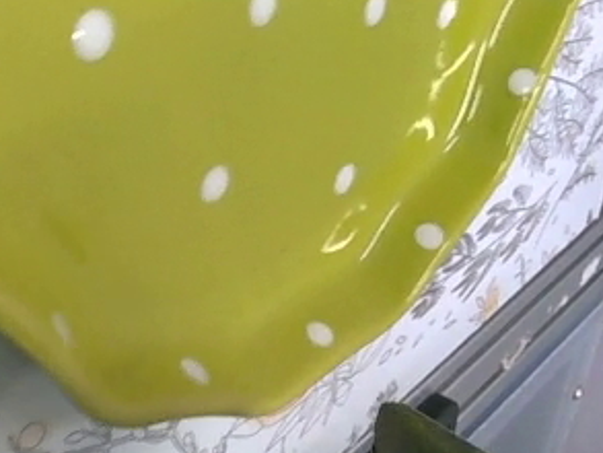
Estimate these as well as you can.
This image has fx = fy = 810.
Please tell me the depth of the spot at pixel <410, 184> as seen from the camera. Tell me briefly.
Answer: Looking through the camera, the spot at pixel <410, 184> is about 219 mm away.
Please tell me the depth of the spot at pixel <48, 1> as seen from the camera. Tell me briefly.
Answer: Looking through the camera, the spot at pixel <48, 1> is about 116 mm away.
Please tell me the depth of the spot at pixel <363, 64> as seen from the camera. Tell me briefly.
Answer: Looking through the camera, the spot at pixel <363, 64> is about 187 mm away.
